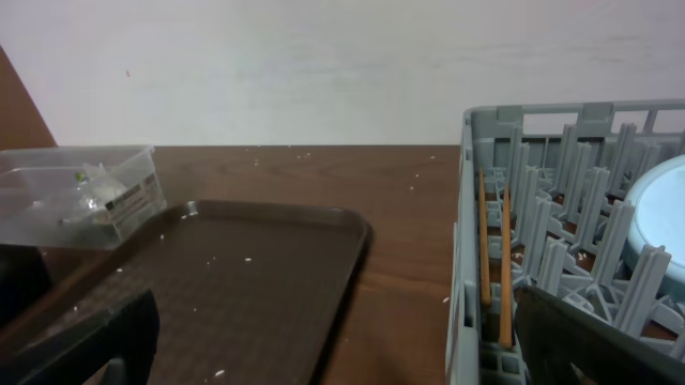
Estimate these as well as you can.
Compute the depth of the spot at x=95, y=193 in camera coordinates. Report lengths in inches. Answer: 16.1 in.
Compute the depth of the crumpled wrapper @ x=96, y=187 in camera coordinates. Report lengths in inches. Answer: 16.1 in.
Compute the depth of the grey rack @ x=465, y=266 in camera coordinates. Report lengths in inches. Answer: 8.0 in.
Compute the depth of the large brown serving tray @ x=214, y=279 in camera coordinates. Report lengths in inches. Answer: 14.7 in.
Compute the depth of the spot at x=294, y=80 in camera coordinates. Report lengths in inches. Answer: 24.5 in.
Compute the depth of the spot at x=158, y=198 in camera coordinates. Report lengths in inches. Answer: 20.0 in.
